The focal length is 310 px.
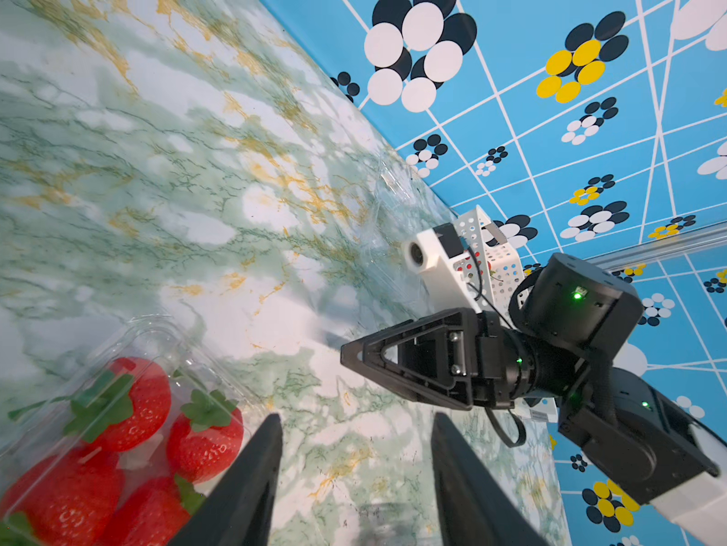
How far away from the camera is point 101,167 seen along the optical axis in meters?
0.19

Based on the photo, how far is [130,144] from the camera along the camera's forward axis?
0.663ft

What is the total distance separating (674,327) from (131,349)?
1.00 meters

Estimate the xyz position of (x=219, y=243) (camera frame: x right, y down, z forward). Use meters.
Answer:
(-0.114, -0.022, 0.235)

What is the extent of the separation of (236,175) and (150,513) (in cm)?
22.0

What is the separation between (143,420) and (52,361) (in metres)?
0.06

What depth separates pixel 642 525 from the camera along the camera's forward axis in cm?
66.4

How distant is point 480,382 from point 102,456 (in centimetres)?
22.4

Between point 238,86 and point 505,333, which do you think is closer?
point 505,333

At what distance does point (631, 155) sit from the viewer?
22.56 inches

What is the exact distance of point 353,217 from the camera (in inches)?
14.90

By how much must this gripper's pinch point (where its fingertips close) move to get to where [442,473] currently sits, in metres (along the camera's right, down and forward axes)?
(0.025, 0.004, -0.013)

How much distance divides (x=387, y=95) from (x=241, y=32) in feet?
0.79

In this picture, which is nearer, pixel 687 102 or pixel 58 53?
pixel 58 53

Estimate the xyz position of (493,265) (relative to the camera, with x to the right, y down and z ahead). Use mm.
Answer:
(274, -16, 659)

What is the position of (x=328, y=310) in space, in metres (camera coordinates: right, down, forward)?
(-0.035, 0.035, 0.307)

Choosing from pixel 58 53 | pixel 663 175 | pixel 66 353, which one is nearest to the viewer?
pixel 66 353

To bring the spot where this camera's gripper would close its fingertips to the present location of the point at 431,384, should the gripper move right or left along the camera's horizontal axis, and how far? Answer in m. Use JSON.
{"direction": "right", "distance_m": 0.052}

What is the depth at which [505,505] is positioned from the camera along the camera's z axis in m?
0.07

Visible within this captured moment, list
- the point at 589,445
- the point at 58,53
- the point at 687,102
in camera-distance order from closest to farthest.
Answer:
1. the point at 58,53
2. the point at 589,445
3. the point at 687,102

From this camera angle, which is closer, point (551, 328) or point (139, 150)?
point (139, 150)

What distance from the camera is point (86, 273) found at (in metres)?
0.17

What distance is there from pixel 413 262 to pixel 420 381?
106mm

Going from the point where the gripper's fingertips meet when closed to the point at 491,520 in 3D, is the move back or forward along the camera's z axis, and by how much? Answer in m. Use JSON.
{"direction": "back", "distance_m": 0.035}

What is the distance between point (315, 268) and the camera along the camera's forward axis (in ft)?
1.01

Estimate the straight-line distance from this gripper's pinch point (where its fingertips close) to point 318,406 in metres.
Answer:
0.18

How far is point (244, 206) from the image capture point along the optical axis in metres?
0.26
